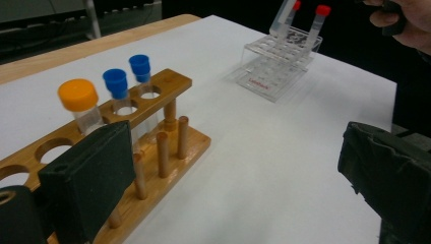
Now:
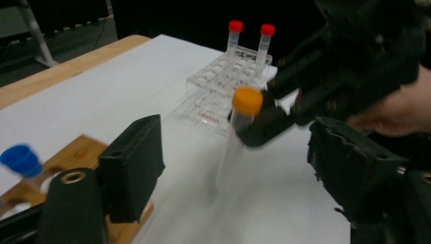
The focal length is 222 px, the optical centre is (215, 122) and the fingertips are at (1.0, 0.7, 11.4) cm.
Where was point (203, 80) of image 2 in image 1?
[260, 49]
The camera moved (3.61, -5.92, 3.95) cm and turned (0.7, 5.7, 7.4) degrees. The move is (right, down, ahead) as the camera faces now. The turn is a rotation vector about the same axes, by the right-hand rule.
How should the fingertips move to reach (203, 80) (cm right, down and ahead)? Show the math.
Same point in image 1: (260, 49)
Lens distortion: small
Corrected for the turn = (260, 49) rotated by (-0.7, -5.7, -7.4) degrees = (228, 49)
Parallax in y = 49 - 80 = -31 px
Pixels from centre = 49 - 122 = -73 px
Depth = (focal length × move down - pixels from centre × move ahead) / parallax = (222 × (-5.92) - (-73) × 3.95) / (-31) = (-1314.24 - (-288.35)) / (-31) = -1025.89 / (-31) = 33.1 cm
Right of the camera = (x - centre x) × depth / focal length = (203 - 215) × 33.1 / 222 = -1.8 cm
Down from the camera = (y - centre y) × depth / focal length = (80 - 122) × 33.1 / 222 = -6.3 cm
Offset = (right, down, depth) - fingertips = (-1.8, -6.3, 33.1) - (1.0, 0.7, 11.4) = (-2.8, -7.0, 21.7) cm
Between the fingers? no
